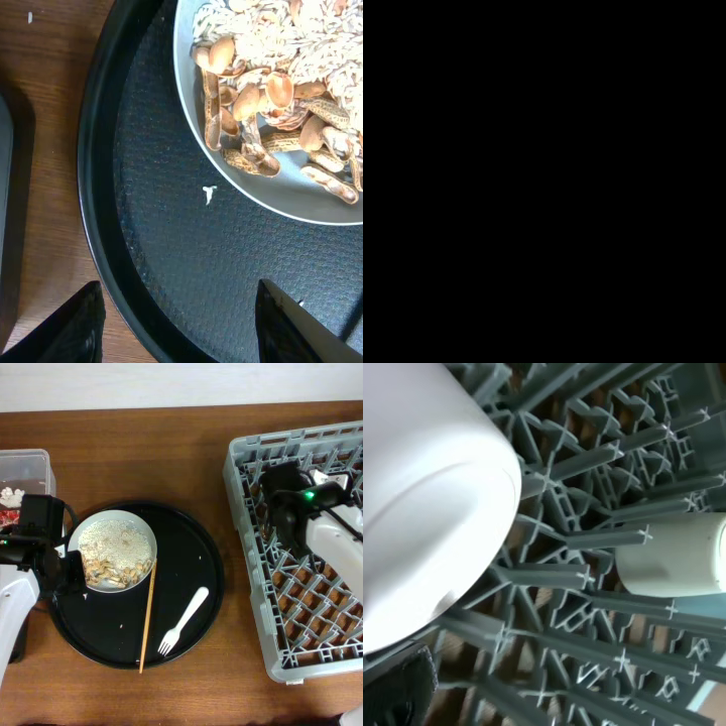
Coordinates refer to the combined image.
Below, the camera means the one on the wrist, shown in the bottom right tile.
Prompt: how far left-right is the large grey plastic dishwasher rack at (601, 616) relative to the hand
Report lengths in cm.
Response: I'd say 1.0 centimeters right.

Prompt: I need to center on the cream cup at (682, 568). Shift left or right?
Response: Right, I think.

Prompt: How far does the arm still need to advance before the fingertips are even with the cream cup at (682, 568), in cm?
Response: Around 13.7 centimeters to go.

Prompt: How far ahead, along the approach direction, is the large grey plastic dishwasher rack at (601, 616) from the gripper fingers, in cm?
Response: 15.3 centimeters more.

